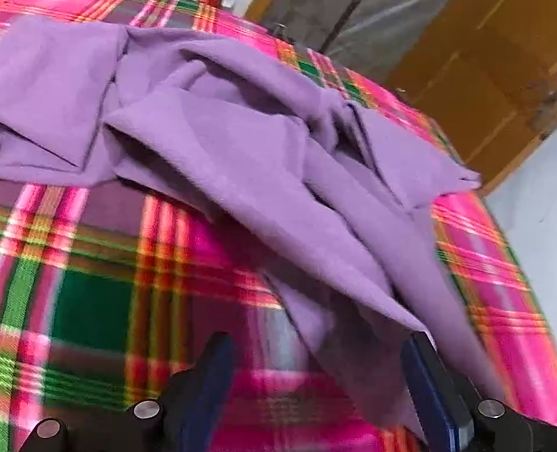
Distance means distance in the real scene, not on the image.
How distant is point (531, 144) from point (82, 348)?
1.094m

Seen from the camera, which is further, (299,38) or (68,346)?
(299,38)

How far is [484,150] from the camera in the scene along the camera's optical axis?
3.231 ft

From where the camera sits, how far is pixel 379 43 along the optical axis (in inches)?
63.55

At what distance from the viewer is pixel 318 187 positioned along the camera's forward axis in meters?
0.233

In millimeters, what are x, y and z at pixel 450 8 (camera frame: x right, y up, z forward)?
(802, 1098, 1377)

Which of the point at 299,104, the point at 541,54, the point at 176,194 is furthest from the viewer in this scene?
the point at 541,54

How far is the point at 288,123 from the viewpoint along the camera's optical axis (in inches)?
9.40

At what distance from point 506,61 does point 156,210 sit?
127.8 cm

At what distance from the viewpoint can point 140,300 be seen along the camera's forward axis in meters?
0.160

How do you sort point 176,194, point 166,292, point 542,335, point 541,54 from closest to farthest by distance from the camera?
point 166,292
point 176,194
point 542,335
point 541,54

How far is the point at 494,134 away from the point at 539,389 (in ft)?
3.078

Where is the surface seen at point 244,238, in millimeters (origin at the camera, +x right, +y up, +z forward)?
(-21, -7, 217)

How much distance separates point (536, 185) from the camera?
3.199 ft

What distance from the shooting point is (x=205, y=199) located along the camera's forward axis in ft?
0.680

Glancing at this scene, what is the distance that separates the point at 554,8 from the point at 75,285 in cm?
143.2

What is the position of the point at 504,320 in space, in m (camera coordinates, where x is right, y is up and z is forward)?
(0.226, -0.094, 0.299)

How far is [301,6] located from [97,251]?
5.510ft

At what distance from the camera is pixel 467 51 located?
1184mm

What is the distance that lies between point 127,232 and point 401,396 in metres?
0.173

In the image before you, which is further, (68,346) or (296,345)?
(296,345)

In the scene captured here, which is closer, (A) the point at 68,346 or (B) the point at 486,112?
(A) the point at 68,346

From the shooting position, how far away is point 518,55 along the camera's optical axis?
3.013ft
